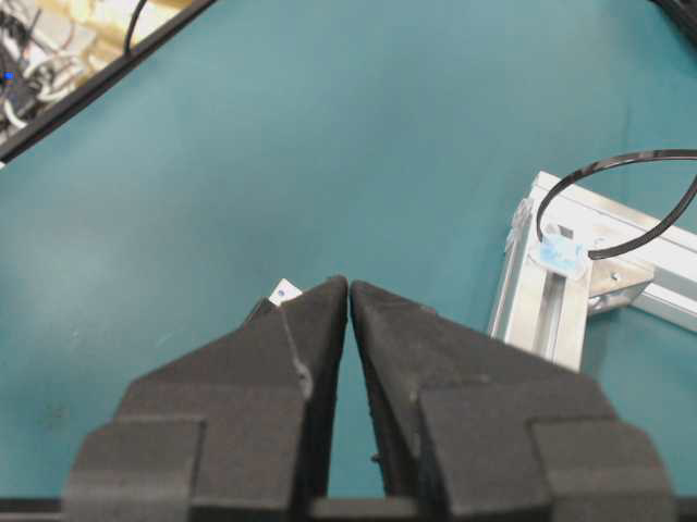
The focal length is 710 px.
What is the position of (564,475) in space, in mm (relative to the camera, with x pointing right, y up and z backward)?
(24, -22, -77)

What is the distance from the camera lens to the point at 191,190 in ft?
1.00

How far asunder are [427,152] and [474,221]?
0.05 meters

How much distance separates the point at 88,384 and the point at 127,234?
68 mm

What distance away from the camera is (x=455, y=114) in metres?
0.38

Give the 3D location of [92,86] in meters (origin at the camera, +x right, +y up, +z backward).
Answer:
(-0.117, 0.086, -0.328)

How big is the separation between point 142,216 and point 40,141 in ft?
0.19

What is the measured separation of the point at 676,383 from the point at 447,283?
105 mm

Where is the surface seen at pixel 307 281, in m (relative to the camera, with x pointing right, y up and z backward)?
(-0.015, -0.004, -0.288)

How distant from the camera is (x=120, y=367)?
246 millimetres

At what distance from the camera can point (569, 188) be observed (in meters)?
0.31

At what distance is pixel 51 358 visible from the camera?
24.2 centimetres

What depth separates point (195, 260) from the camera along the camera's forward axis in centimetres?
28.2

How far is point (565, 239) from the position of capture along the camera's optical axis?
286 millimetres

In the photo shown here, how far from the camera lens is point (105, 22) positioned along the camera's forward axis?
358 millimetres

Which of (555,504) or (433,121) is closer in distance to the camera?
(555,504)

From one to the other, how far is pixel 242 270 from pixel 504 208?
135 millimetres

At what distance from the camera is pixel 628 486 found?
7.7cm

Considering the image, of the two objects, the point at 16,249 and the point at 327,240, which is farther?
the point at 327,240

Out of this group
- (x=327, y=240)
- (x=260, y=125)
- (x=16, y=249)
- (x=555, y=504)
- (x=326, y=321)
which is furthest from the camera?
(x=260, y=125)

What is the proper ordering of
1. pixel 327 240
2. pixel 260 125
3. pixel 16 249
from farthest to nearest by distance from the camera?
1. pixel 260 125
2. pixel 327 240
3. pixel 16 249

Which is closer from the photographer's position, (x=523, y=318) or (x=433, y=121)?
(x=523, y=318)

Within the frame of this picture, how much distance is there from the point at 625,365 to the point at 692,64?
276 mm
